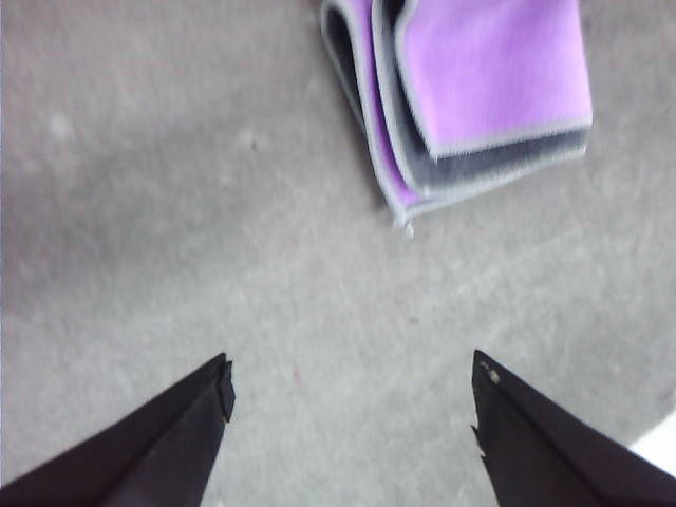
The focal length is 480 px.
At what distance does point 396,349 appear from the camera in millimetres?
260

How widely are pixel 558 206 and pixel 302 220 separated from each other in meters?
0.159

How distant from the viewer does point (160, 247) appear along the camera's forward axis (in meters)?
0.220

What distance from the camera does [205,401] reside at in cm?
10.2

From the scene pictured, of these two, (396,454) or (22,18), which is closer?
(22,18)

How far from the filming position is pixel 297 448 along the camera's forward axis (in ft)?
0.799

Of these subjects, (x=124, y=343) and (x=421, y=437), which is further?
(x=421, y=437)

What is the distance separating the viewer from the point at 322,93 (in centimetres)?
24.3

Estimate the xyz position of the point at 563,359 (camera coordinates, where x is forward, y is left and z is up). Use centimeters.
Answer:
(29.7, -13.0, -6.6)

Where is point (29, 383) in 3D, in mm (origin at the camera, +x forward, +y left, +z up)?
(204, 137, -56)

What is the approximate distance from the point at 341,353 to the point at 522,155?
0.476 feet

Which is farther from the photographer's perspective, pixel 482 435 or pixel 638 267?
pixel 638 267

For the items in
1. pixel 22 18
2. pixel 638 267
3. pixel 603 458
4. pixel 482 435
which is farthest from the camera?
pixel 638 267

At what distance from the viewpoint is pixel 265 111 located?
23.4 centimetres

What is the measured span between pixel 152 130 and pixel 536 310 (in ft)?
0.758

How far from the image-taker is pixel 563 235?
0.294 m

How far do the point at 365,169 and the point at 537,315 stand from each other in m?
0.137

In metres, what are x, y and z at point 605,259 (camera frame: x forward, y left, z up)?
(0.306, -0.161, -0.004)

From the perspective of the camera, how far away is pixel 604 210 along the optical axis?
304 mm

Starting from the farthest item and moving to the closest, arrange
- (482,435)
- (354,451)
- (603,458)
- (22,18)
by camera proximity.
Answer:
(354,451)
(22,18)
(482,435)
(603,458)

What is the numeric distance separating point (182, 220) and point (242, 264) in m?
0.034

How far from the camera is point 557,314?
29.4 cm

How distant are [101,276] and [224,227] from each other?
57 mm
